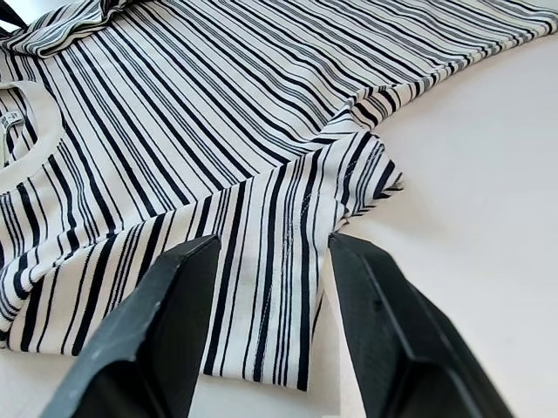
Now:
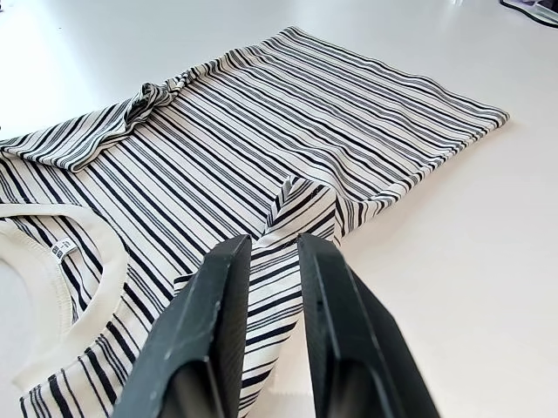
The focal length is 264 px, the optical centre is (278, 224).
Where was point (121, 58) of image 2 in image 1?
out of view
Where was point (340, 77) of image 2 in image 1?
out of view
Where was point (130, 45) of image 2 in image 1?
out of view
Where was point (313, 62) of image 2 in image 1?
out of view
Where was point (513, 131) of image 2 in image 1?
out of view
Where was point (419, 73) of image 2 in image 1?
out of view
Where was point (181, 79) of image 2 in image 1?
out of view
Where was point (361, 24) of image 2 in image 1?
out of view
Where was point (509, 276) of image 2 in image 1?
out of view
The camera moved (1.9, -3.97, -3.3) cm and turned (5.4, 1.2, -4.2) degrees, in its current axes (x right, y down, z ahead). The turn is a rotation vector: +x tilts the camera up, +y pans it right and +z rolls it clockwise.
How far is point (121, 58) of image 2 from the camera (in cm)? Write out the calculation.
Same point in image 1: out of view, so can't triangulate
Depth ≈ 36.5 cm
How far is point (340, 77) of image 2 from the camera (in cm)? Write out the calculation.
Same point in image 1: out of view, so can't triangulate
Depth ≈ 33.1 cm
